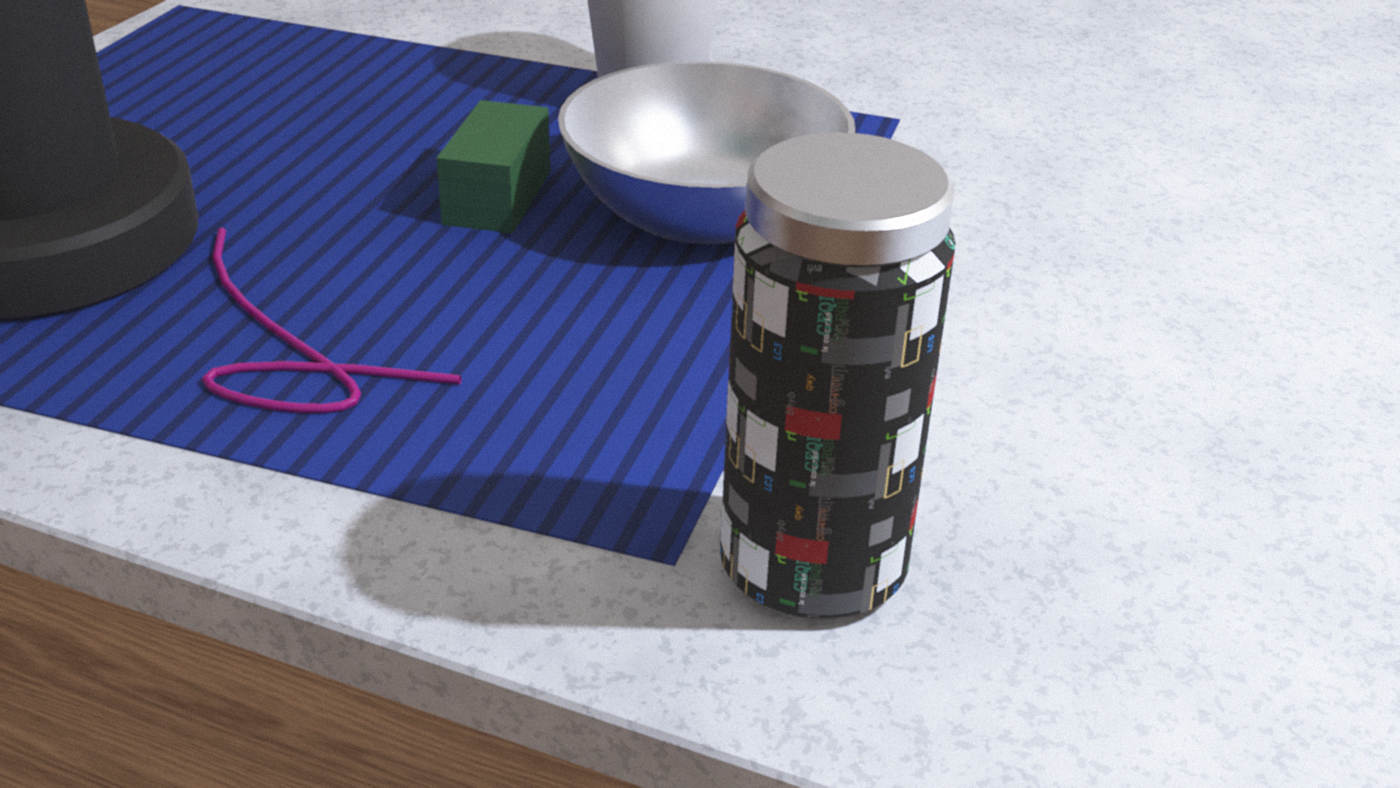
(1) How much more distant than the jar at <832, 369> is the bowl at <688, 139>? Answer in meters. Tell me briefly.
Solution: Around 0.328 m deeper.
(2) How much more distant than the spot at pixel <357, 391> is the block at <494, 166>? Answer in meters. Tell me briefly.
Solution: Around 0.098 m deeper.
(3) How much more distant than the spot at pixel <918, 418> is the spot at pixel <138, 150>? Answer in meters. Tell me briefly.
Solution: Around 0.233 m deeper.
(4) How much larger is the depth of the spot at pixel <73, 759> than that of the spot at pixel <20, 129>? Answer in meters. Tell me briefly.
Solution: I'd say 0.863 m.
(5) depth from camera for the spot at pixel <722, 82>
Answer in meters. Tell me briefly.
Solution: The spot at pixel <722, 82> sits about 0.768 m away.
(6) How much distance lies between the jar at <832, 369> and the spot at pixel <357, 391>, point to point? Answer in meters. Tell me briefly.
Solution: About 0.237 m, straight-line.
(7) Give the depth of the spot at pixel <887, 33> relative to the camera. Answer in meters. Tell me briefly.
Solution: Depth: 0.945 m.
